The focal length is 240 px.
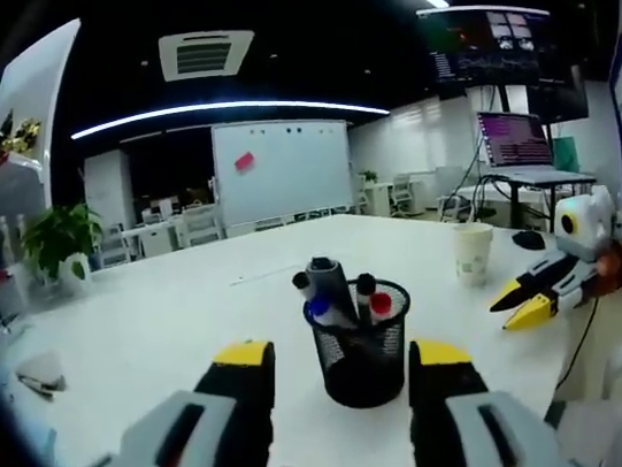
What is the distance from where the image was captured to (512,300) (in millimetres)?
235

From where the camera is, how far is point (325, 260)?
156 mm

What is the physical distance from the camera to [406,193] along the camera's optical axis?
4774 millimetres

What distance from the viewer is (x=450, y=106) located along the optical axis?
13.198ft

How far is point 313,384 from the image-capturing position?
219 mm

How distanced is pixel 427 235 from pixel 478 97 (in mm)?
4783

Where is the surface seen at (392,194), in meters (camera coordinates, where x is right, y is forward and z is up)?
(1.657, 4.690, 0.786)

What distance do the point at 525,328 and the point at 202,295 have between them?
591 mm

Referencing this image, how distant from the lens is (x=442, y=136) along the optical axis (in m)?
4.395

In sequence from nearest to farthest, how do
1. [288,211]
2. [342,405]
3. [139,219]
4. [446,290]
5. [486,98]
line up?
[342,405] < [446,290] < [288,211] < [486,98] < [139,219]

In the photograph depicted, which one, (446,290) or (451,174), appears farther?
(451,174)

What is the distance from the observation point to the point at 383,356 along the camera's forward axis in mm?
164

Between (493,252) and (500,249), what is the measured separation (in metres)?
0.030

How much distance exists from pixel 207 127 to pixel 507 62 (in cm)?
601.8

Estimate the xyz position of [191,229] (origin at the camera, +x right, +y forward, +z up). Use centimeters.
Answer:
(-169.4, 311.8, 4.4)

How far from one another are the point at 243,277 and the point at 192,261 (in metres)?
0.338

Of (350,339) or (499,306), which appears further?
(499,306)

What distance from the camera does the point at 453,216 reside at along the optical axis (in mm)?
2200

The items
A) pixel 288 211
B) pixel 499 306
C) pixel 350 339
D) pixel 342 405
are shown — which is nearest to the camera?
pixel 350 339

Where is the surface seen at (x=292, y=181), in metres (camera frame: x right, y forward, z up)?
(-0.117, 1.469, 0.321)

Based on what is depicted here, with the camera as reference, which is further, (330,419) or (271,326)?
(271,326)

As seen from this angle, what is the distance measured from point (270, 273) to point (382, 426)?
466 mm

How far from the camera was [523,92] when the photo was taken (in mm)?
2254
